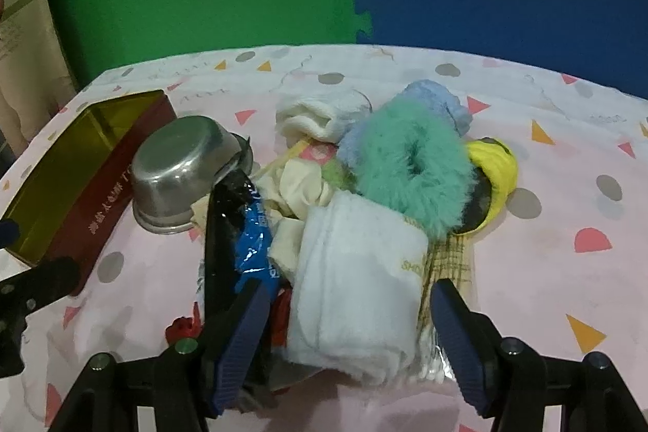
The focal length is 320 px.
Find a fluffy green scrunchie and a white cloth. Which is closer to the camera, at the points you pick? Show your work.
Fluffy green scrunchie: at (415, 170), depth ~ 18.2 cm
White cloth: at (358, 287), depth ~ 12.7 cm
Depths: 12.7 < 18.2
Answer: white cloth
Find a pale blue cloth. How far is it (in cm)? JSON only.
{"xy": [430, 93], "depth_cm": 22.7}
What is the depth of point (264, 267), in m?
0.161
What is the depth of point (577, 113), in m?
0.290
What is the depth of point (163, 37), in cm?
48.4
